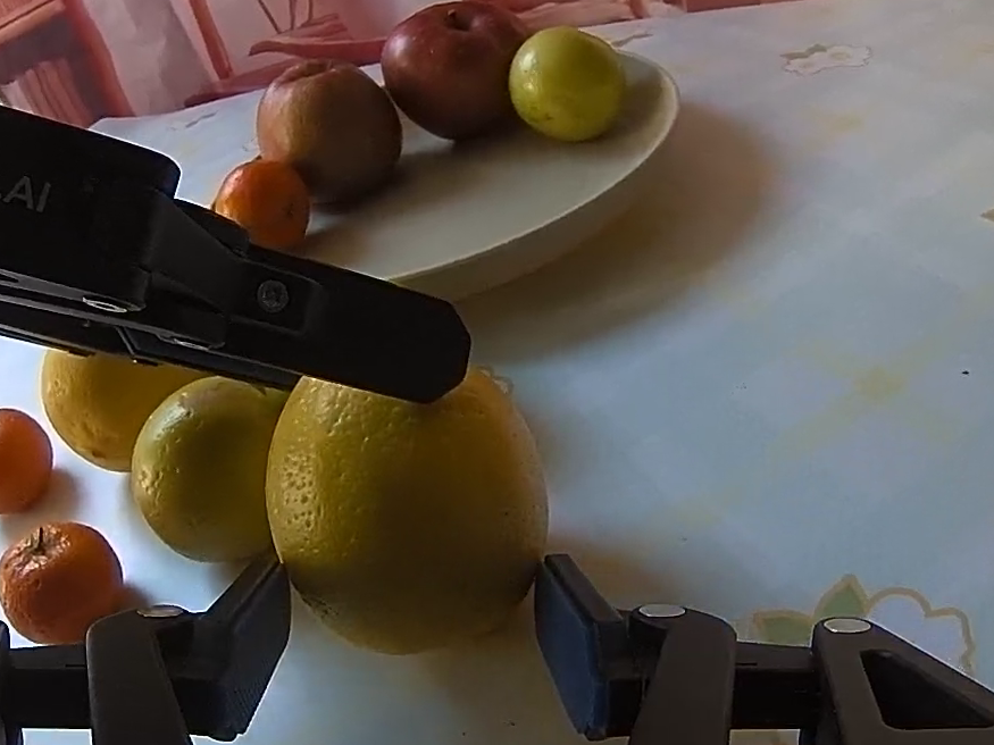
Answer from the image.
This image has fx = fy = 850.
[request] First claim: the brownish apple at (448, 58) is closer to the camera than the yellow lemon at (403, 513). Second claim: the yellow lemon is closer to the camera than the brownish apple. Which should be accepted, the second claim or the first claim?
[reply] the second claim
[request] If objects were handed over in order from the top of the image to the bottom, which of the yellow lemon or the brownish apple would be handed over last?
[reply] the yellow lemon
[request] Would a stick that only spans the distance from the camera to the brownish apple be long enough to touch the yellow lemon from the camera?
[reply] yes
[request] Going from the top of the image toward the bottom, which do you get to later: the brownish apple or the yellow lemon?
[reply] the yellow lemon
